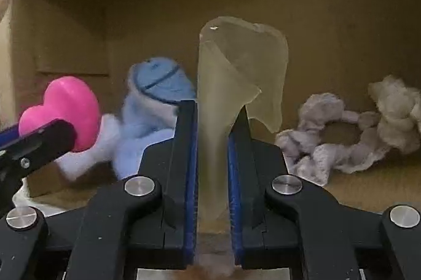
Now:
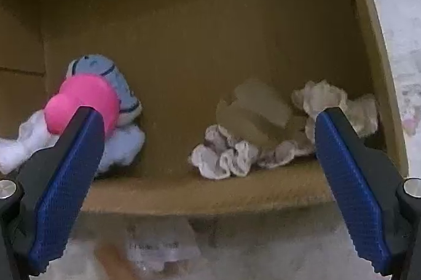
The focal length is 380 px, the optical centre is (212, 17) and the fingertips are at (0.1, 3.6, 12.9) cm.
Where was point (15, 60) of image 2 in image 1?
[76, 63]
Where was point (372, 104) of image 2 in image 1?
out of view
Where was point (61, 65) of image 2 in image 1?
[123, 68]
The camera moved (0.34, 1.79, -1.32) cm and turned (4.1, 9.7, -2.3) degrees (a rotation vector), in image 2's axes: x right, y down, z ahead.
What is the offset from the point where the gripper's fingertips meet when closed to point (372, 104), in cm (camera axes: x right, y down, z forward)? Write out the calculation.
Same point in image 1: out of view, so can't triangulate
Estimated depth ≈ 18.7 cm
Right of the camera ≈ 8.6 cm
Down from the camera ≈ 4.7 cm
From the fingertips = (right, down, depth) − fingertips = (8.6, 4.7, 18.7) − (0.1, 3.6, 12.9) = (8.5, 1.1, 5.8) cm
Is that point where the fingertips would close? no
